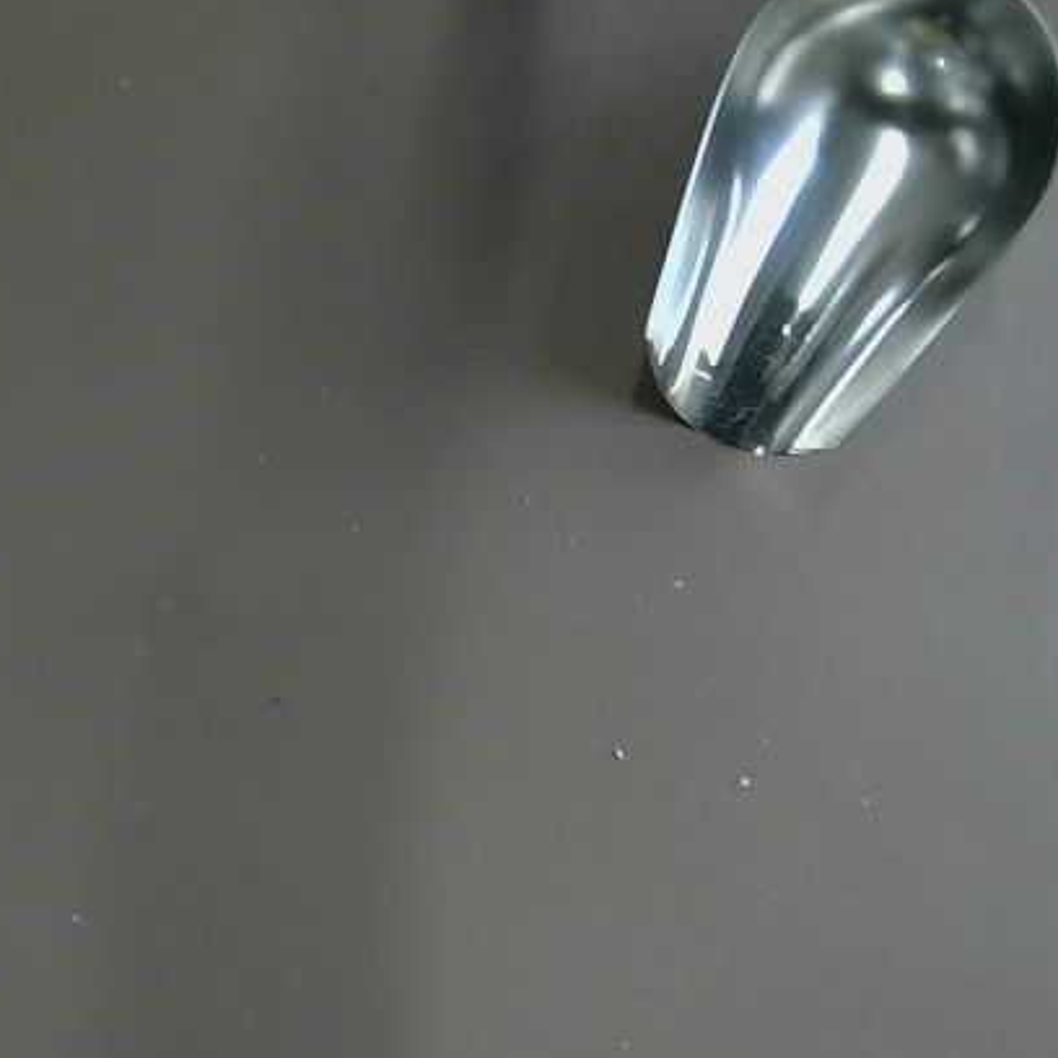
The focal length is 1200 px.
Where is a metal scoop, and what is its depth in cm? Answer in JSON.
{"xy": [880, 138], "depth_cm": 35.4}
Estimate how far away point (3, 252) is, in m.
0.374
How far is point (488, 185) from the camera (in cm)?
37.8
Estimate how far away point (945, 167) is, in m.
0.354
